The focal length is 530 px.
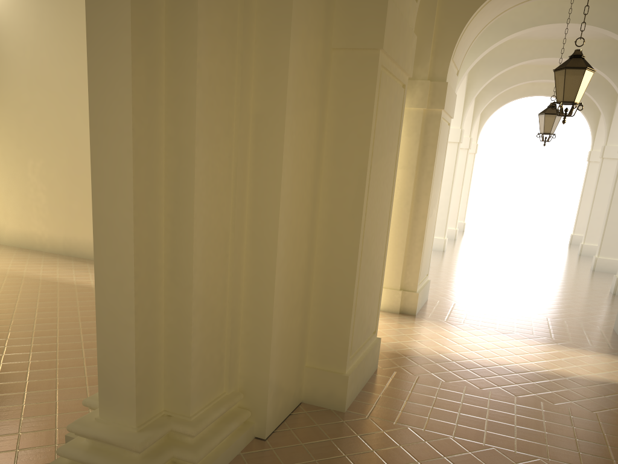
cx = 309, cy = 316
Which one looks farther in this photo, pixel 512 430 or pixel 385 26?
pixel 512 430

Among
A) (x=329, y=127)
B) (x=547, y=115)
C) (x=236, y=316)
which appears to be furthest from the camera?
(x=547, y=115)

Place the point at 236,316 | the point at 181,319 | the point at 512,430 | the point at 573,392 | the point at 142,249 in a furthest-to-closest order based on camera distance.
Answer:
the point at 573,392 → the point at 512,430 → the point at 236,316 → the point at 181,319 → the point at 142,249

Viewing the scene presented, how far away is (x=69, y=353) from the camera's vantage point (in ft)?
21.9

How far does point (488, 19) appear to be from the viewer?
362 inches

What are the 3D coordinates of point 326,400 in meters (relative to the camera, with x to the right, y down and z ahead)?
(0.19, 0.92, 5.74)

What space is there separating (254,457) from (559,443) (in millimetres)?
3136

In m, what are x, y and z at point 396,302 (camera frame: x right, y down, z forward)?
(1.61, -0.25, 9.76)

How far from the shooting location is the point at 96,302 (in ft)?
12.8

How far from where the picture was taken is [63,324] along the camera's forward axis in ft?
25.3

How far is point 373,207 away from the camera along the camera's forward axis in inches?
218

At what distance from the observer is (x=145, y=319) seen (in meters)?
3.91

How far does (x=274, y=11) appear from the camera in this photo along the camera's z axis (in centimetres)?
403

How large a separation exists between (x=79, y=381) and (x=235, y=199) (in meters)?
3.04

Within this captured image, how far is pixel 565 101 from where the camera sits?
6.76m

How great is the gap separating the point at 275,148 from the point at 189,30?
3.54 ft

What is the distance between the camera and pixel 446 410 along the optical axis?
19.5 feet

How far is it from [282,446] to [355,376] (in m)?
1.35

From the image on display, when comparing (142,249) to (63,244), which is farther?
(63,244)

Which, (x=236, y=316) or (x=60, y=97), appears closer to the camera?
(x=236, y=316)

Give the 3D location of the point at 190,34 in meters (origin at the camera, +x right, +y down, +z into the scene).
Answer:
(-0.79, -1.88, 3.52)

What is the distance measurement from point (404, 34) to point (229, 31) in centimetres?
231

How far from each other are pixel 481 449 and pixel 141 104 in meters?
4.22
